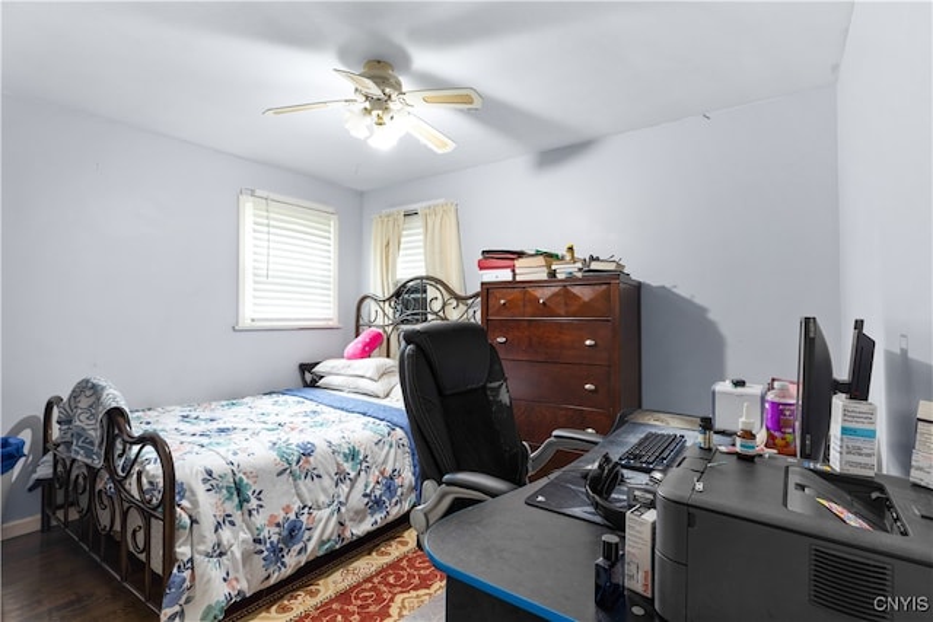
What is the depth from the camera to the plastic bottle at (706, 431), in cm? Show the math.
Edges: (706, 416), (705, 449)
Actual span parallel to the image plane ~ 8.6 cm
Span in pixels = sqrt((706 - 705)**2 + (449 - 416)**2) = 33 px
Focal length ~ 450 px
Depth = focal length * actual span / span in pixels = 450 * 8.6 / 33 = 117.3 cm
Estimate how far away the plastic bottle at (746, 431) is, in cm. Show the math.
Edges: (746, 403), (746, 458)
Actual span parallel to the image plane ~ 11.9 cm
Span in pixels = 458 - 403 = 55 px
Depth = focal length * actual span / span in pixels = 450 * 11.9 / 55 = 97.4 cm
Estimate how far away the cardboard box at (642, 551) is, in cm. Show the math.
Edges: (642, 505), (637, 594)
Actual span parallel to the image plane ~ 15.9 cm
Span in pixels = sqrt((642 - 637)**2 + (594 - 505)**2) = 89 px
Depth = focal length * actual span / span in pixels = 450 * 15.9 / 89 = 80.4 cm
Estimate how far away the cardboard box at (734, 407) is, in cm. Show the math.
Edges: (734, 379), (734, 433)
Actual span parallel to the image plane ~ 22.9 cm
Span in pixels = 433 - 379 = 54 px
Depth = focal length * actual span / span in pixels = 450 * 22.9 / 54 = 190.8 cm
